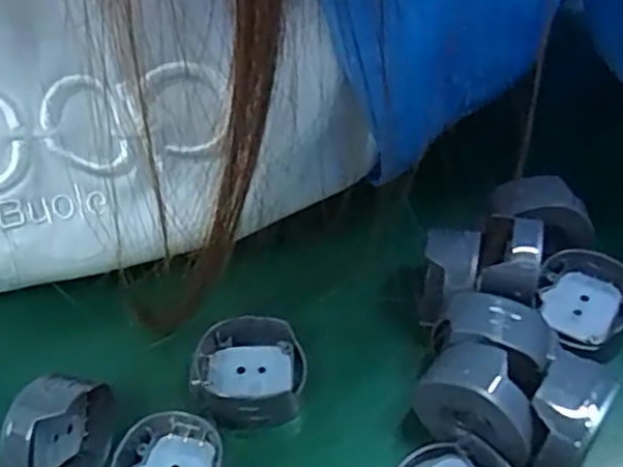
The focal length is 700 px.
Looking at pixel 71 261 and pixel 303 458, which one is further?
pixel 71 261

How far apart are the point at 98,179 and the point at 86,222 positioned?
0.044 ft

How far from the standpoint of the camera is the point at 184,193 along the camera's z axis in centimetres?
18.7

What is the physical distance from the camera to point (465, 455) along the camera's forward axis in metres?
0.160

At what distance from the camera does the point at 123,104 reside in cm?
16.7

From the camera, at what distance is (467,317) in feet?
0.561

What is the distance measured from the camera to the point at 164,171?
0.601ft

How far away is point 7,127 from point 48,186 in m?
0.019

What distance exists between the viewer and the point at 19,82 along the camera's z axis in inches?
6.94

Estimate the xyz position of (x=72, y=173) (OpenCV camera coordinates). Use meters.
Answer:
(-0.066, -0.016, 0.189)

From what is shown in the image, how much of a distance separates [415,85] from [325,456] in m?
0.099

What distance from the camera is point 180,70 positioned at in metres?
0.161

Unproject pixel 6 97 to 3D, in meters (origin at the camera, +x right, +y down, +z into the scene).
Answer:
(-0.080, -0.035, 0.178)

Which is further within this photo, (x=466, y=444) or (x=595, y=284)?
(x=595, y=284)

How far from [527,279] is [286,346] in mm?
63

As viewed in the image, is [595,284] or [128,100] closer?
[128,100]

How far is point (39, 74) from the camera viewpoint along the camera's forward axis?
0.572 ft

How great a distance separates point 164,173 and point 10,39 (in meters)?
0.050

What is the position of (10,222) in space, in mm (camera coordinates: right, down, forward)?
(-84, -3, 191)

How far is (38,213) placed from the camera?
0.192m

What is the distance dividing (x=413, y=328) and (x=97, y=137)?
0.326ft
